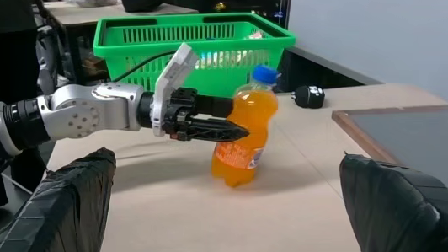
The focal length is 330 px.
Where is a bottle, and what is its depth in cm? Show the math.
Position in the image: (235, 158)
Endpoints: (227, 184), (268, 68)
Span in the image = sqrt((268 - 227)**2 + (184 - 68)**2) = 123 px
Physical span ~ 14.9 cm
Distance = focal length * physical span / span in the image = 330 * 14.9 / 123 = 40.0 cm
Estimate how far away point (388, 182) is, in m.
0.08
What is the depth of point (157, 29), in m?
0.80
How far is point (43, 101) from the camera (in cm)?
38.0
